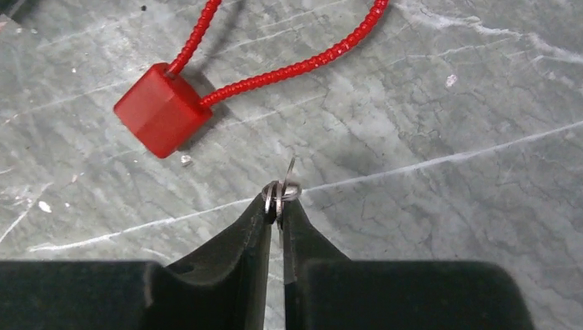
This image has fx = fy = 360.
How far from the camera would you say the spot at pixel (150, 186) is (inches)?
approximately 7.6 in
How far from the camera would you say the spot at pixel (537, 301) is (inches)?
approximately 6.7 in
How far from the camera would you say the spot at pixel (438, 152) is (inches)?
approximately 6.4 in
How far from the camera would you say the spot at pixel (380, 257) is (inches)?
approximately 7.1 in
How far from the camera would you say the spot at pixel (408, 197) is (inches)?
approximately 6.7 in
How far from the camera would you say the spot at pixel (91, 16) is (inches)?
approximately 7.0 in
